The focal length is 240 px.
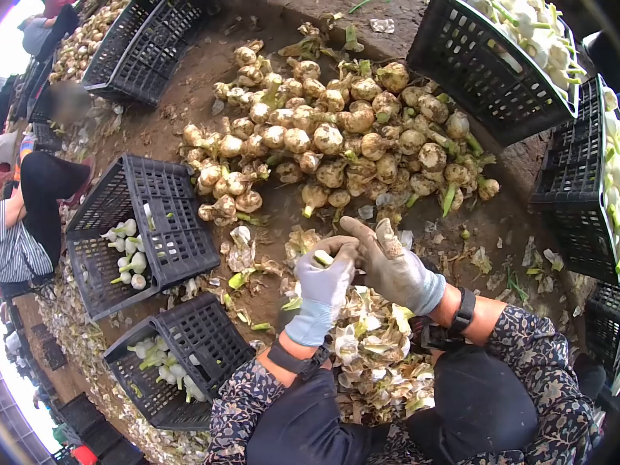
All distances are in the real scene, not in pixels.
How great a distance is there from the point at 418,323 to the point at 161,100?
0.97 metres

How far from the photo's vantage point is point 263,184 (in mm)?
554

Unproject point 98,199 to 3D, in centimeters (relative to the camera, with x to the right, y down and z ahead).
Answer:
(-55.3, -8.3, 43.9)

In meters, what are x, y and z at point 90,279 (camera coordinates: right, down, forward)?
(-0.691, 0.154, 0.504)

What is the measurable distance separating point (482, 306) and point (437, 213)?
30.8cm

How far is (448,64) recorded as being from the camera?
1.032ft

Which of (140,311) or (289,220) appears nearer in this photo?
(289,220)

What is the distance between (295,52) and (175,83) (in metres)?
0.41

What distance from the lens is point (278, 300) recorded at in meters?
0.57

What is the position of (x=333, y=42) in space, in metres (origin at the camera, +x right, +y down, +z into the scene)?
(0.061, -0.455, 0.439)

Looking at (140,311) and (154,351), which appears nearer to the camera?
(154,351)

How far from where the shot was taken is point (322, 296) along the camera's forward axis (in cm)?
29.0

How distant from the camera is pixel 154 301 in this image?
0.65 m

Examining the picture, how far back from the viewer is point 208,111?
0.57 metres

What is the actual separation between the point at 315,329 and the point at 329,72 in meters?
0.57

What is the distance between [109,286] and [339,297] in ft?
2.50

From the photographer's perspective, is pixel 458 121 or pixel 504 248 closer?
pixel 458 121

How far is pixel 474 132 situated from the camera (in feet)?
1.32

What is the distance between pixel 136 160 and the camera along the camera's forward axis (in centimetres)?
39.4

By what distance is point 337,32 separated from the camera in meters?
0.41

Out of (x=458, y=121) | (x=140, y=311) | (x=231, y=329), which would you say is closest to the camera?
(x=458, y=121)

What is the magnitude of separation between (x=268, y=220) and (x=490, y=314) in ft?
1.61

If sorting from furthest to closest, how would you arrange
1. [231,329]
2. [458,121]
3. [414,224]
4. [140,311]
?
1. [140,311]
2. [231,329]
3. [414,224]
4. [458,121]
